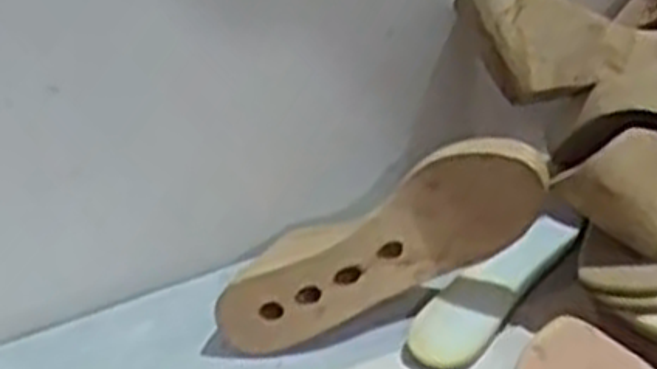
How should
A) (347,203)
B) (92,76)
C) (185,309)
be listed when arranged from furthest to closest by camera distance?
(347,203) → (185,309) → (92,76)

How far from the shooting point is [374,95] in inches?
34.23

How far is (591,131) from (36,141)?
1.241 ft

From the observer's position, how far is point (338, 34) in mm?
821

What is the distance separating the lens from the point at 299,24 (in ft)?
2.647

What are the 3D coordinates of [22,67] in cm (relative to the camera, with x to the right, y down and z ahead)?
(-18.1, -7.0, 72.2)

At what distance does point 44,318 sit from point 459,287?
0.930 feet

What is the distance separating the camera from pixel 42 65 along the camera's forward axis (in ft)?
2.382

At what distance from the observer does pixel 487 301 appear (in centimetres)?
81.2

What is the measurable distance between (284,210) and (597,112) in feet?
0.800

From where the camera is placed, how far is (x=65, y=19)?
716 millimetres

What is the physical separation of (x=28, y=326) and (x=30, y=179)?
11.2cm

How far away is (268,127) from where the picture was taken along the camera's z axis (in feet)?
2.799

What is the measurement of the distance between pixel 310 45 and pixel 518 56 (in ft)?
0.469

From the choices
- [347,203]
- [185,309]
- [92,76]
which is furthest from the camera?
[347,203]

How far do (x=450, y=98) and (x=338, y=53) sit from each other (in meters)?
0.093

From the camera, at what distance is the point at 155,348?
0.812 meters

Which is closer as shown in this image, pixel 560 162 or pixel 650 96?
pixel 650 96

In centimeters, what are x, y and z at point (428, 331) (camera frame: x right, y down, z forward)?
(6.7, 9.8, 79.6)

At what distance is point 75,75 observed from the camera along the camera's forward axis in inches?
29.04

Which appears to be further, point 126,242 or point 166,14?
point 126,242

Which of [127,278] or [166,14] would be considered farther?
[127,278]

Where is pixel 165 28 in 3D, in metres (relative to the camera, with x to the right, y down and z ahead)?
(-0.104, -0.099, 0.768)
